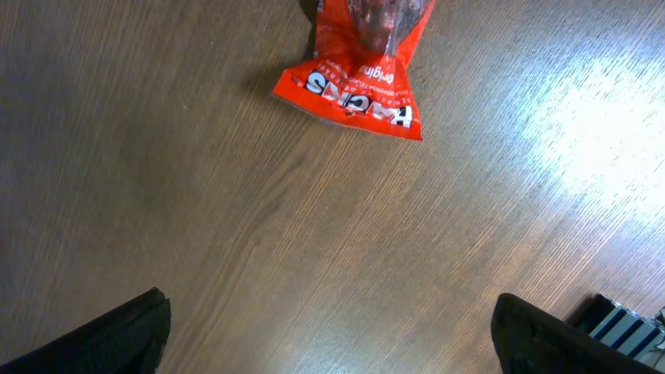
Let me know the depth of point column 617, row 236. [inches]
12.2 inches
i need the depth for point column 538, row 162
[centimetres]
29.6 centimetres
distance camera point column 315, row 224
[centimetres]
32.5 centimetres
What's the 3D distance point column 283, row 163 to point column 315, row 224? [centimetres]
6.6 centimetres
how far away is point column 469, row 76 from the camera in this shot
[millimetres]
280 millimetres
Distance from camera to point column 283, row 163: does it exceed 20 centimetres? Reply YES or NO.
YES
